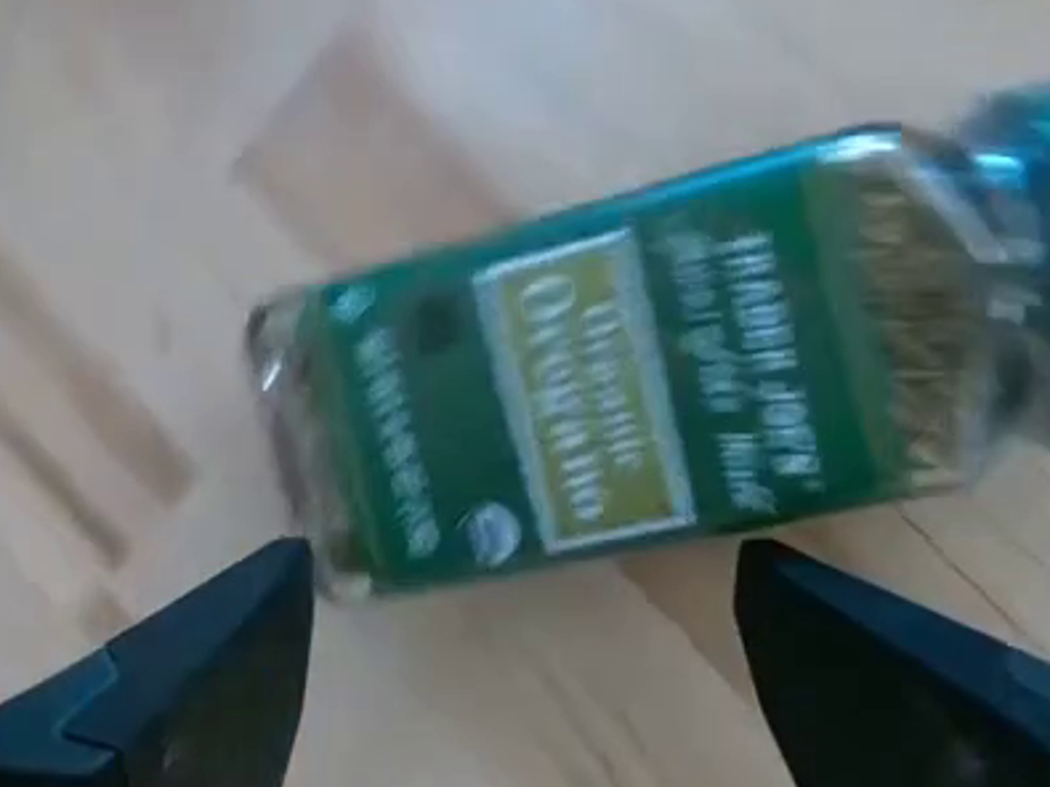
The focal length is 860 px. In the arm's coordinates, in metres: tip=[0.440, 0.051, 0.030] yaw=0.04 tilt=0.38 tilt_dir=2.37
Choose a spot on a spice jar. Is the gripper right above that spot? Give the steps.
Spice jar: at (700, 381)
Going straight down, the gripper lands at: (532, 571)
Gap right in the image ≈ 0.020 m
Gap up in the image ≈ 0.024 m
Image right, in the arm's axes = (cos(yaw), sin(yaw)) = (cos(0.04), sin(0.04)) = (0.999, 0.040)
Image up, in the arm's axes = (-sin(yaw), cos(yaw)) = (-0.040, 0.999)
Move = gap right × image right + gap up × image up = 0.020 × (0.999, 0.040) + 0.024 × (-0.040, 0.999) = (0.019, 0.025) m
Goal = tip + move = (0.440, 0.051) + (0.019, 0.025) = (0.459, 0.076) m
Length of the move = √(0.019² + 0.025²) = 0.031 m
Lined up (within 0.02 m)? 0.031 ≥ 0.02, so no
